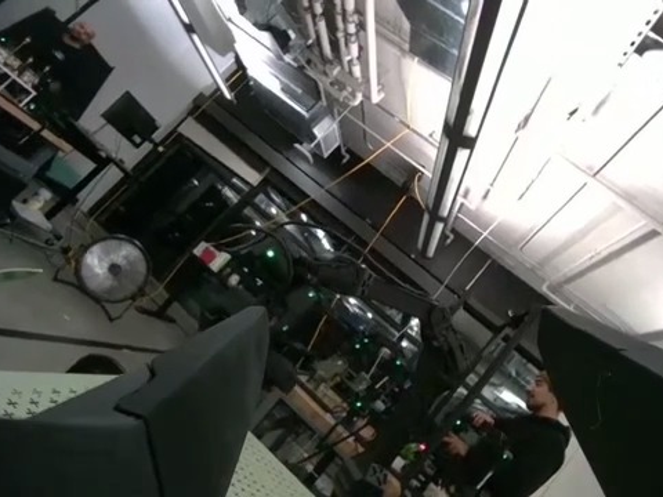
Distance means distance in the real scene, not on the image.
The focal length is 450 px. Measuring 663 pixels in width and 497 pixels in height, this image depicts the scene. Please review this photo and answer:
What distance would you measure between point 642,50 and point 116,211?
5214 mm

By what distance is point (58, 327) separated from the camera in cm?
313.3

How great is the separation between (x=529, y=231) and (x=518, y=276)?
2.773 ft

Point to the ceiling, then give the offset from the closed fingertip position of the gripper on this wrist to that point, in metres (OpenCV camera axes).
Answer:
(529, 187), offset (1.532, -0.501, 3.275)

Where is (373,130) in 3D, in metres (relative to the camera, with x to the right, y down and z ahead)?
(0.453, -1.250, 4.729)

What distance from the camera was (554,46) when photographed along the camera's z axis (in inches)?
82.06

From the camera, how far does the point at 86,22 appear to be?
424.2cm

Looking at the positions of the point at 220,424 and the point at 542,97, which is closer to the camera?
the point at 220,424

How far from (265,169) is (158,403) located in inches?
217.38

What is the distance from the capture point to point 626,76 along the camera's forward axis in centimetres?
205.2

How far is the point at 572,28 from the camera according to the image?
193.0 cm

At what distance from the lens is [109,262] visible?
142.73 inches

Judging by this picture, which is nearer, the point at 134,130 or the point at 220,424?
the point at 220,424

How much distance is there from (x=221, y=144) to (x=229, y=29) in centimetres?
133.4

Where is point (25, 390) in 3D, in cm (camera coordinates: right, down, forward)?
(-18.7, 8.7, 28.7)

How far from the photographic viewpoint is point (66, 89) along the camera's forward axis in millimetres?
3643

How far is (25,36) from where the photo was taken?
349.6 cm

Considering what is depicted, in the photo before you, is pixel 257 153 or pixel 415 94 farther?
pixel 257 153
